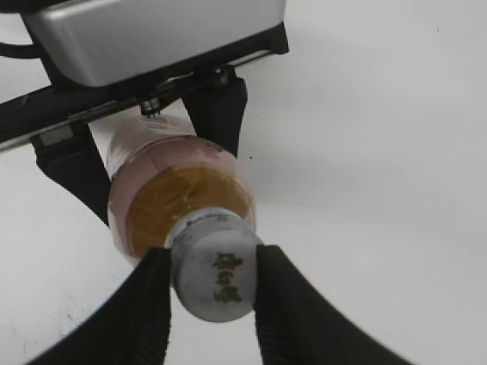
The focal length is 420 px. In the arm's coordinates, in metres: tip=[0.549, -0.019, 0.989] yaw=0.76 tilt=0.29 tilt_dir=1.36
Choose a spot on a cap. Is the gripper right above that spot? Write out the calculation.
Cap: at (217, 275)
Going straight down, the gripper lands at: (216, 279)
Offset right in the picture ≈ -0.003 m
Offset up in the picture ≈ 0.006 m
Picture right, in the arm's axes = (cos(yaw), sin(yaw)) = (cos(0.76), sin(0.76)) = (0.725, 0.689)
Picture up, in the arm's axes = (-sin(yaw), cos(yaw)) = (-0.689, 0.725)
Move = offset right × picture right + offset up × picture up = -0.003 × (0.725, 0.689) + 0.006 × (-0.689, 0.725) = (-0.006, 0.002) m
New position = tip + move = (0.549, -0.019) + (-0.006, 0.002) = (0.543, -0.017) m
Length of the move = √((-0.006)² + 0.002²) = 0.006 m
Lined up (within 0.02 m)? 0.006 < 0.02, so yes
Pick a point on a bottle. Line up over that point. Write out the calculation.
Bottle: at (185, 194)
Going straight down, the gripper lands at: (216, 279)
Offset right in the picture ≈ -0.005 m
Offset up in the picture ≈ 0.018 m
Picture right, in the arm's axes = (cos(yaw), sin(yaw)) = (cos(0.76), sin(0.76)) = (0.725, 0.689)
Picture up, in the arm's axes = (-sin(yaw), cos(yaw)) = (-0.689, 0.725)
Move = offset right × picture right + offset up × picture up = -0.005 × (0.725, 0.689) + 0.018 × (-0.689, 0.725) = (-0.016, 0.010) m
New position = tip + move = (0.549, -0.019) + (-0.016, 0.010) = (0.533, -0.009) m
Length of the move = √((-0.016)² + 0.010²) = 0.019 m
Lined up to begin with (within 0.02 m)? 0.019 < 0.02, so yes
